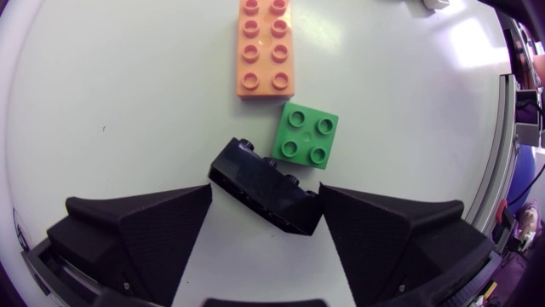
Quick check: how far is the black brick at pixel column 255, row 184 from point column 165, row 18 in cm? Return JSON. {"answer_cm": 13.8}
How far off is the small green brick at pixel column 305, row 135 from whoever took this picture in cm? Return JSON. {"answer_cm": 10.3}
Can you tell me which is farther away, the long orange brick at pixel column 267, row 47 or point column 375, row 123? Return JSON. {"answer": "point column 375, row 123"}
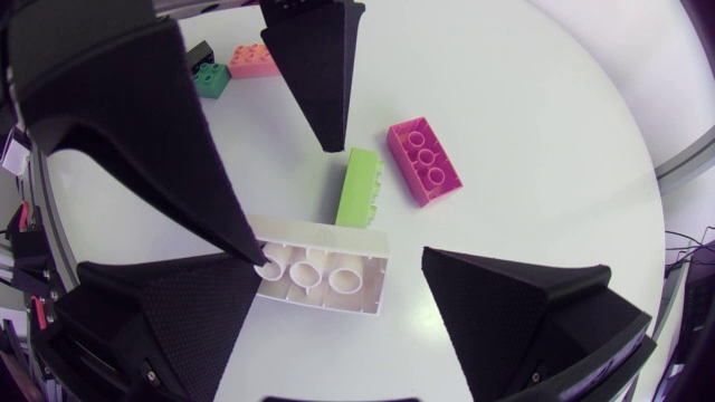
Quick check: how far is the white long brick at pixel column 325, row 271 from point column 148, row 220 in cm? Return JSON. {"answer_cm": 18.8}
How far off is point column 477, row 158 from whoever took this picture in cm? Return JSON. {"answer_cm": 20.4}
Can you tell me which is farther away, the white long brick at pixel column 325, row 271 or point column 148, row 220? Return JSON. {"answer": "point column 148, row 220"}
